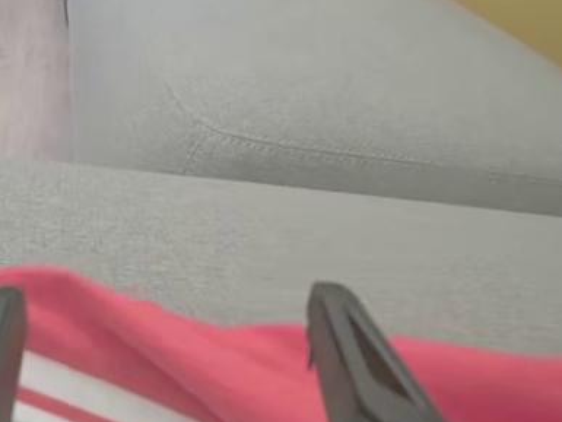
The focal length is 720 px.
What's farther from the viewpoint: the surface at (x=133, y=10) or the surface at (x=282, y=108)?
The surface at (x=133, y=10)
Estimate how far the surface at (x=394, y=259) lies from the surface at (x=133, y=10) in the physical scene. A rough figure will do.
54cm
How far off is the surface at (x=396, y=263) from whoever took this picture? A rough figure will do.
33cm
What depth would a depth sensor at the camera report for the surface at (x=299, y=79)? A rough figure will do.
61cm
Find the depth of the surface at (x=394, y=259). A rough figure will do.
33cm
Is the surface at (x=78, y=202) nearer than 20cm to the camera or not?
No
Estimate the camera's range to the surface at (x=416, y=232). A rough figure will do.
37cm
